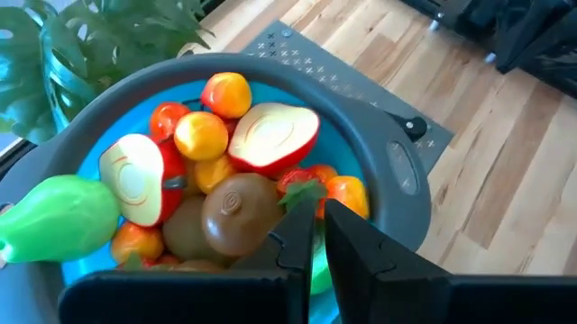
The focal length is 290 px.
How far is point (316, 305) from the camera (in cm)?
17.0
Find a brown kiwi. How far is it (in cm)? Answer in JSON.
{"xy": [240, 211], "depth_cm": 15.5}
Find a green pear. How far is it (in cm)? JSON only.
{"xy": [59, 216], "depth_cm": 14.7}
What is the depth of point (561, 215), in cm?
41.4
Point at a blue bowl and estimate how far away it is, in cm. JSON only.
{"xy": [379, 117], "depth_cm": 19.1}
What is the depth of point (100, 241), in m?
0.168
